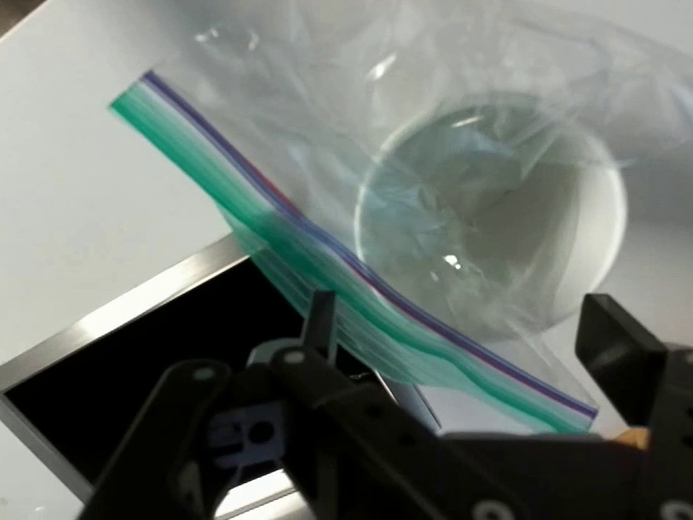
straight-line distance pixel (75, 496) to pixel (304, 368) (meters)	0.41
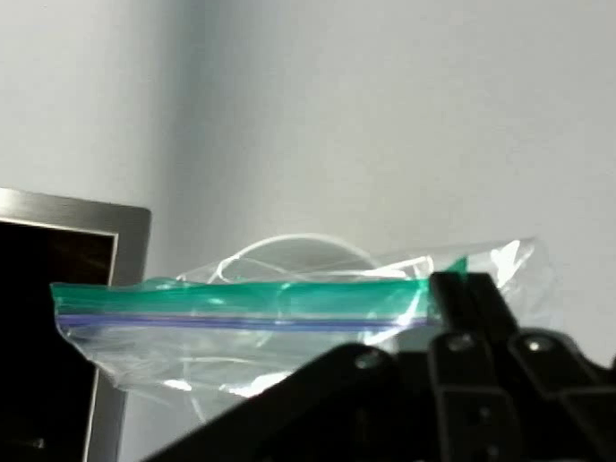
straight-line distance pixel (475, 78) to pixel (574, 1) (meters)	0.07
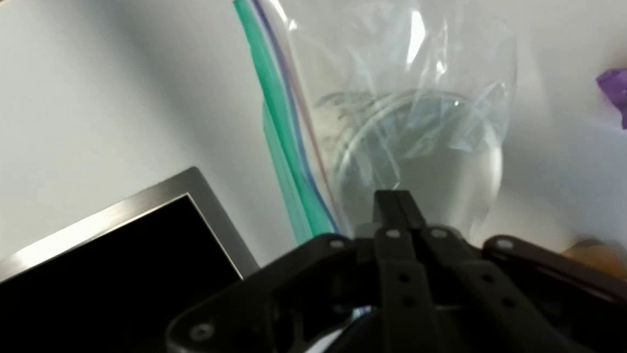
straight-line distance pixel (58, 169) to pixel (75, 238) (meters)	0.06
